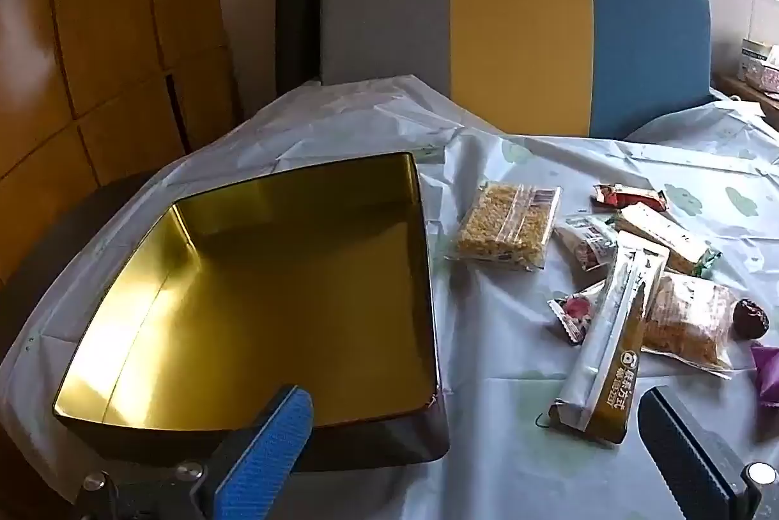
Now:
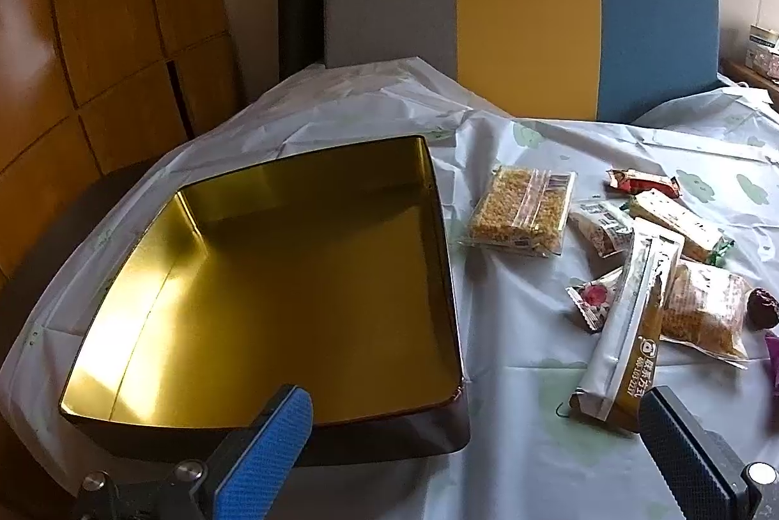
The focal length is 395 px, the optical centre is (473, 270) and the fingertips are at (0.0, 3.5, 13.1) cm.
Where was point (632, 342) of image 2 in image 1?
[612, 353]
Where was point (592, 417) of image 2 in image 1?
[571, 428]
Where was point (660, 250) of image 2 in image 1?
[644, 262]
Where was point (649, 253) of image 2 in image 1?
[632, 266]
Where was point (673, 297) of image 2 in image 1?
[656, 308]
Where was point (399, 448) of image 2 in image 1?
[376, 454]
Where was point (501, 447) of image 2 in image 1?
[481, 456]
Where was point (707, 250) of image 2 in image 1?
[692, 262]
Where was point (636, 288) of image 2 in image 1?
[618, 300]
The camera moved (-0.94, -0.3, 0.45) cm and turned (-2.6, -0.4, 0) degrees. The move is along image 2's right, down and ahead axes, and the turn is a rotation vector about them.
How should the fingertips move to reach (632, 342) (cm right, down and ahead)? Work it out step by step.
Match in image 1: (612, 353)
Lens distortion: too large to triangulate
Depth by eye: about 21.5 cm
Right of the camera: about 9.3 cm
Down from the camera: about 4.2 cm
Offset = (right, down, depth) - fingertips = (9.3, 4.2, 21.5) - (0.0, 3.5, 13.1) = (9.3, 0.7, 8.4) cm
If I closed now, would that point be between the fingertips? no
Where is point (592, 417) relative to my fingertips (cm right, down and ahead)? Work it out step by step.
Match in image 1: (571, 428)
Lens distortion: too large to triangulate
Depth by eye: about 19.9 cm
Right of the camera: about 6.5 cm
Down from the camera: about 8.1 cm
Offset = (right, down, depth) - fingertips = (6.5, 8.1, 19.9) - (0.0, 3.5, 13.1) = (6.5, 4.6, 6.8) cm
If I closed now, would that point be between the fingertips? no
